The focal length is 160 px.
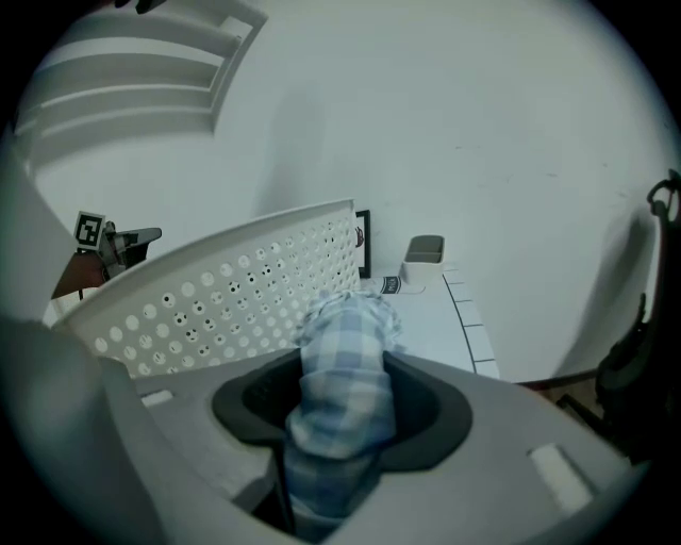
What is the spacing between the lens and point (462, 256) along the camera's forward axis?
402 millimetres

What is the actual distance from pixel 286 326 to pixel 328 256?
0.10 meters

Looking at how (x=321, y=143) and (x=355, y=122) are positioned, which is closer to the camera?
(x=355, y=122)

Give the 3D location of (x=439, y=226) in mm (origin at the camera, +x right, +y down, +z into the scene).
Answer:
(275, -126, 401)

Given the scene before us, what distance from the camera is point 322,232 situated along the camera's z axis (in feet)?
0.63

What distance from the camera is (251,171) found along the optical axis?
59.0 centimetres

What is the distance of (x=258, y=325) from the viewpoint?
14.1 centimetres

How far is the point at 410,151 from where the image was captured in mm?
350

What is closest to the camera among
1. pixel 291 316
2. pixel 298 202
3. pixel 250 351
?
pixel 250 351

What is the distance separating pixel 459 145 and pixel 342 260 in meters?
0.43

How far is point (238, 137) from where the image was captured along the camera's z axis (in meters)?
0.54

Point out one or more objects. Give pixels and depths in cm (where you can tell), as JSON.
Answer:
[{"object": "back wall", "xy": [478, 129]}, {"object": "small grey box", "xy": [427, 250], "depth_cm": 38.6}]

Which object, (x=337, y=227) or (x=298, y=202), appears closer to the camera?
(x=337, y=227)

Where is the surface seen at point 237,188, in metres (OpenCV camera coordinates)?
(-0.520, -0.412, 0.670)

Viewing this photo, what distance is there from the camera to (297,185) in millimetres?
533

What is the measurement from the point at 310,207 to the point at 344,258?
99mm

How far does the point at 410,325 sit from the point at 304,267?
215 millimetres

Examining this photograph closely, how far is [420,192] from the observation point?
0.39 m
